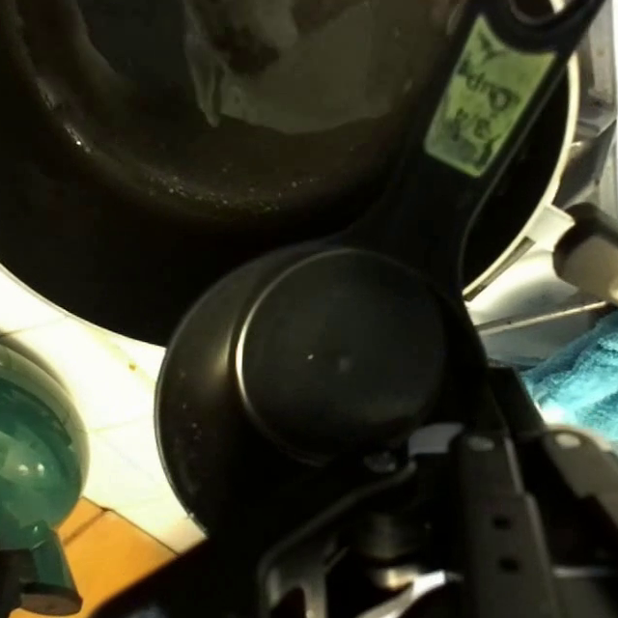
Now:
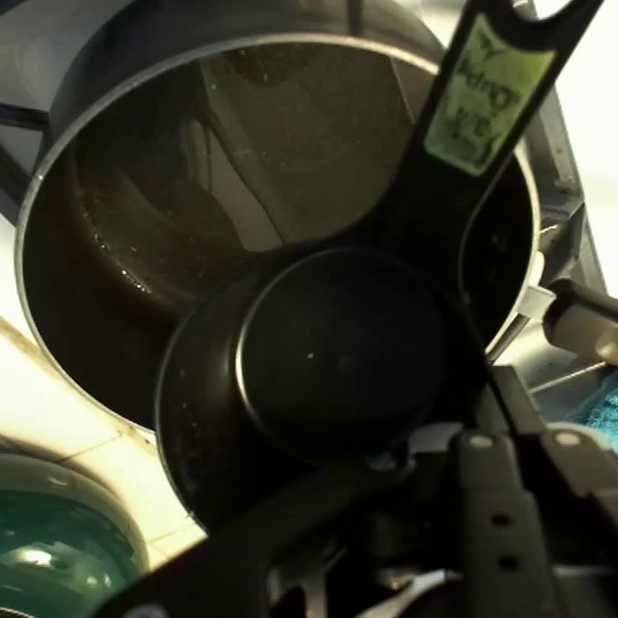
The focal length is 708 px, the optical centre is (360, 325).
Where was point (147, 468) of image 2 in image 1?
[93, 357]
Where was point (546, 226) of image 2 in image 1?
[573, 140]
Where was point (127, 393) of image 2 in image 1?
[59, 274]
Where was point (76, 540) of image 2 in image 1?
[8, 425]
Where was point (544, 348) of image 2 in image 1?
[544, 278]
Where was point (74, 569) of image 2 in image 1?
[5, 455]
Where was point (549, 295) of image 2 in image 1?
[567, 220]
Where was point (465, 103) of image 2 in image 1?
moved
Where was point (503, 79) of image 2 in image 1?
moved
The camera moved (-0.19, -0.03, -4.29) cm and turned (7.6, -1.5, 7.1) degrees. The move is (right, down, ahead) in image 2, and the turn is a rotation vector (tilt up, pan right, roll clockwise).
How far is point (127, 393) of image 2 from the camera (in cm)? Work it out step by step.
Match in image 1: (59, 274)
Lens distortion: small
With the camera's turn undone = (59, 274) rotated by (-7.6, 1.5, -7.1) degrees = (82, 404)
Shift in x = 82 - 127 = -45 px
Pixels from centre = 82 - 360 = -278 px
Depth = (focal length * move right - pixels from centre * move ahead) / shift = (708 * (-0.19) - (-278) * (-4.29)) / (-45) = (-134.52 - 1192.62) / (-45) = -1327.14 / (-45) = 29.5 cm
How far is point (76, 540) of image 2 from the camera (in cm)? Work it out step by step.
Match in image 1: (8, 425)
Lens distortion: small
With the camera's turn undone = (8, 425) rotated by (-7.6, 1.5, -7.1) degrees = (41, 564)
Shift in x = 41 - 76 = -35 px
Pixels from centre = 41 - 360 = -319 px
Depth = (focal length * move right - pixels from centre * move ahead) / shift = (708 * (-0.19) - (-319) * (-4.29)) / (-35) = (-134.52 - 1368.51) / (-35) = -1503.03 / (-35) = 42.9 cm
